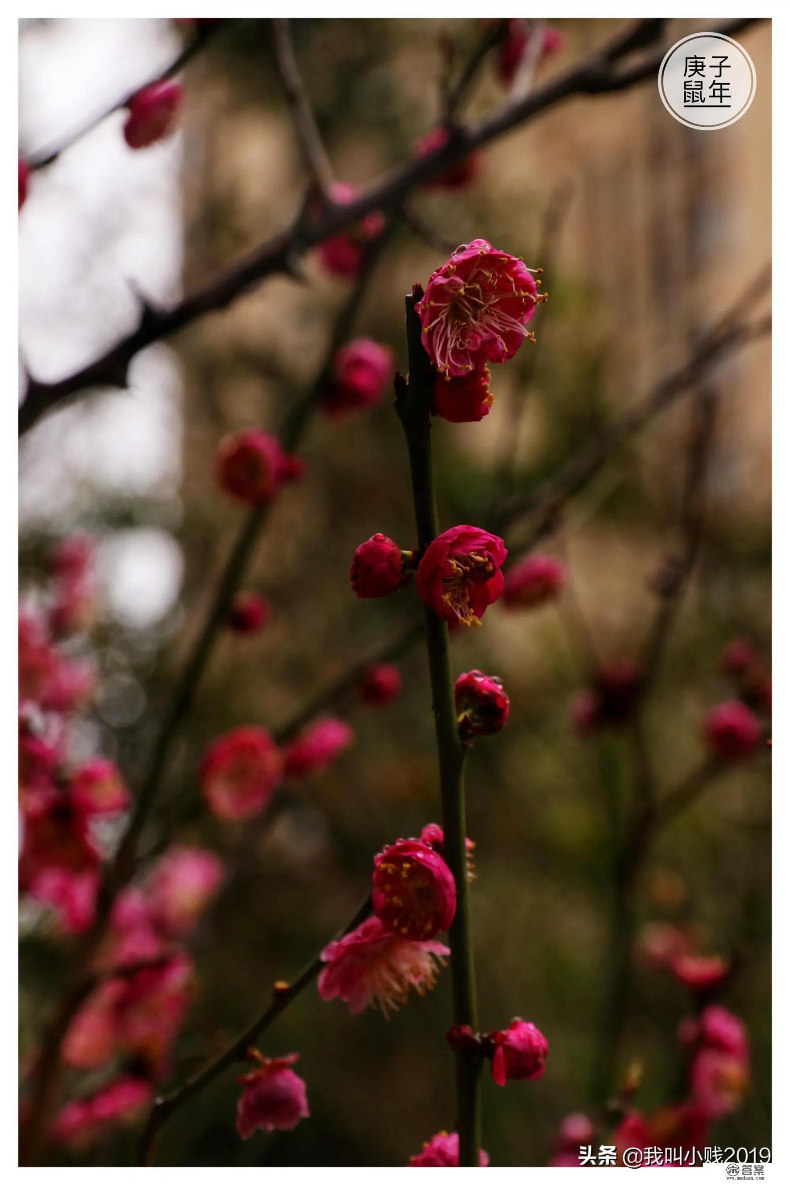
far object the thin twig at (449, 734) vs the cluster of pink blossom at (138, 992): The cluster of pink blossom.
